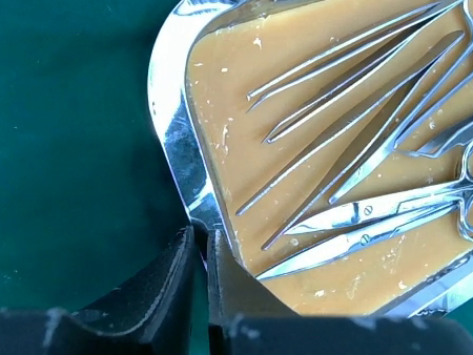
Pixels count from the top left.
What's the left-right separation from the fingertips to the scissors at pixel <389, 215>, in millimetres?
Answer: Right 89 mm
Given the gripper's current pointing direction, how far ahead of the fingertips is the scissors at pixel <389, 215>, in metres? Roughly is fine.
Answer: Approx. 0.04 m
